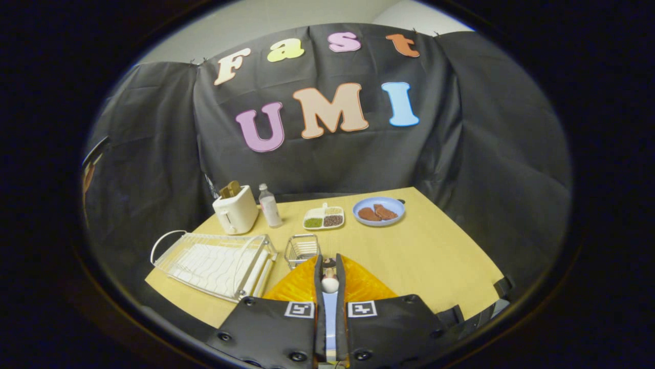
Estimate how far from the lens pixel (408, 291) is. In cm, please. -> 29.1 centimeters
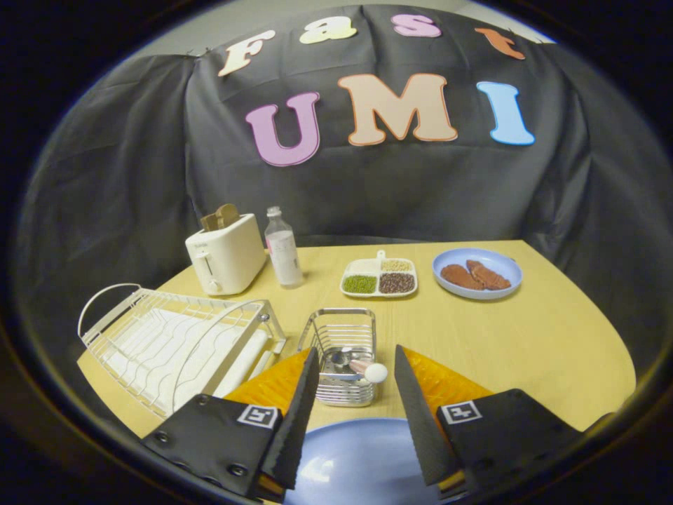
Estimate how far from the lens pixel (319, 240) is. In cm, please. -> 86.6 centimeters
